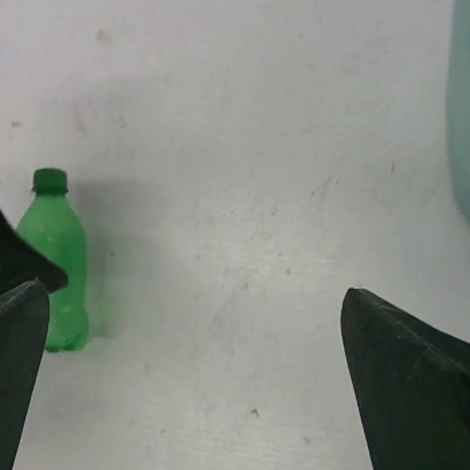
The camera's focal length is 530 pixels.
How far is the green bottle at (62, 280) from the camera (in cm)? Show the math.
Real size ≈ 15.6 cm
Edge pixels: (36, 171), (79, 349)
Size in pixels = √((79 − 36)² + (349 − 171)²) = 183 px
Distance from the camera = focal length × real size ÷ size in pixels = 530 × 15.6 ÷ 183 = 45.2 cm
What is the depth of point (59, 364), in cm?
49.0
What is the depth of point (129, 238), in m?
0.49
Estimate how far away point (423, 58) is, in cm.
42.6
